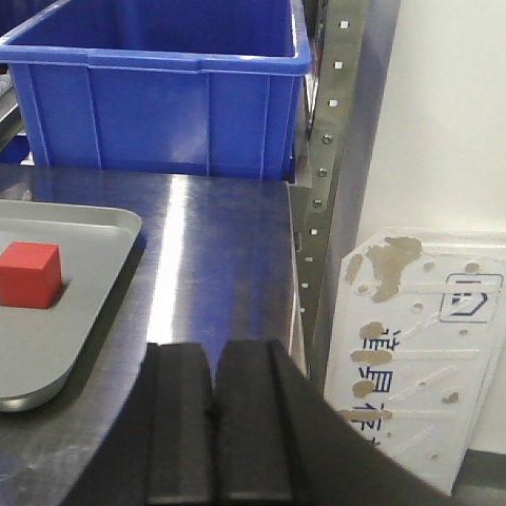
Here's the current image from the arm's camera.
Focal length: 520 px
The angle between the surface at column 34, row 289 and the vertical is 3 deg.
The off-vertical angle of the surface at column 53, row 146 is 6 deg.
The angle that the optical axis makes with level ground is 31 deg.
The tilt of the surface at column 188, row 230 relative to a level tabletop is 0 deg.
